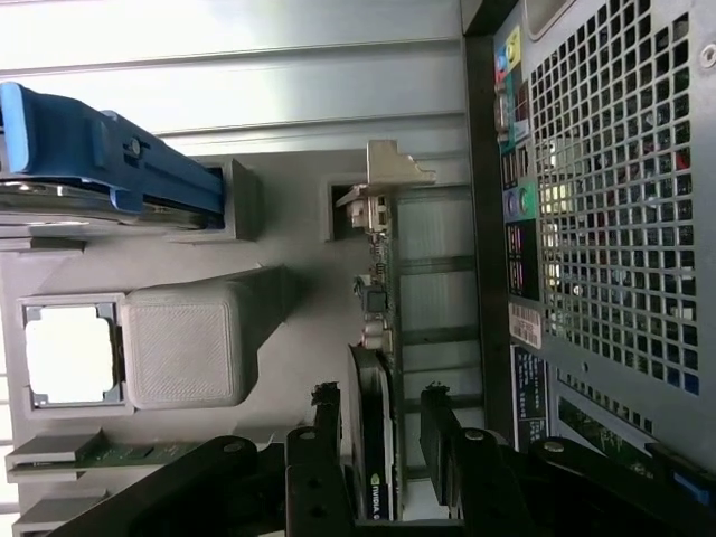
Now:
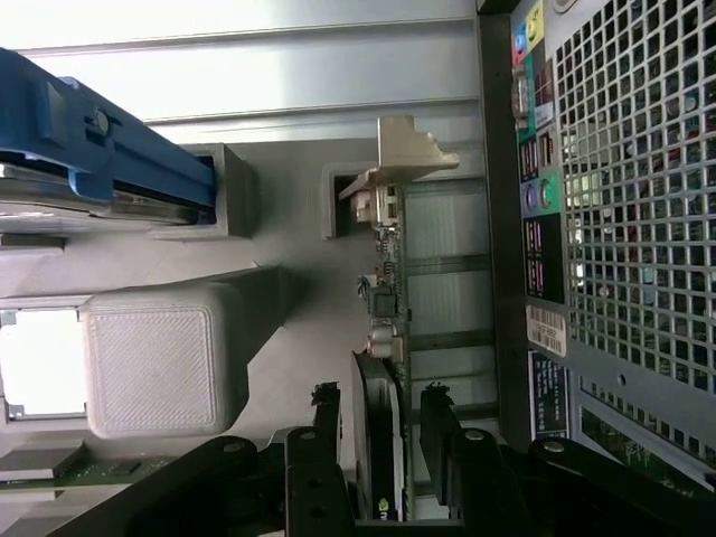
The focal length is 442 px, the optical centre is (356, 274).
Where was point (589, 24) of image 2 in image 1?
[558, 51]
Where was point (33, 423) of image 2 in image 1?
[55, 411]
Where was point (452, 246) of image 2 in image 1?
[441, 248]
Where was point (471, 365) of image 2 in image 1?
[458, 358]
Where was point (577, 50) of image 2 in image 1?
[548, 75]
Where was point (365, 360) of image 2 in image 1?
[359, 352]
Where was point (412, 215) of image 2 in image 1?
[404, 219]
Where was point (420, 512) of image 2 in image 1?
[413, 495]
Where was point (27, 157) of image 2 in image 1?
[83, 180]
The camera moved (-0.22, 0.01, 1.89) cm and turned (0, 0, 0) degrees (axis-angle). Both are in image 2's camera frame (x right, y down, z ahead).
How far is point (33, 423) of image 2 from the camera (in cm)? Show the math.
Same point in image 1: (55, 411)
Lens distortion: small
Without the rotation = (55, 411) rotated by (0, 0, 0) degrees = (55, 411)
Parallax in x = 55 - 33 = 22 px
Pixels from centre = 55 - 356 = -301 px
Depth = (focal length * move right - pixels from centre * move ahead) / parallax = (442 * (-0.22) - (-301) * 1.89) / 22 = (-97.24 - (-568.89)) / 22 = 471.65 / 22 = 21.4 cm
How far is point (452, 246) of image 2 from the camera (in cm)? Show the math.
Same point in image 1: (441, 248)
Lens distortion: small
Without the rotation = (441, 248) rotated by (0, 0, 0) degrees = (441, 248)
Parallax in x = 441 - 452 = -11 px
Pixels from centre = 441 - 356 = 85 px
Depth = (focal length * move right - pixels from centre * move ahead) / parallax = (442 * (-0.22) - 85 * 1.89) / (-11) = (-97.24 - 160.65) / (-11) = -257.89 / (-11) = 23.4 cm
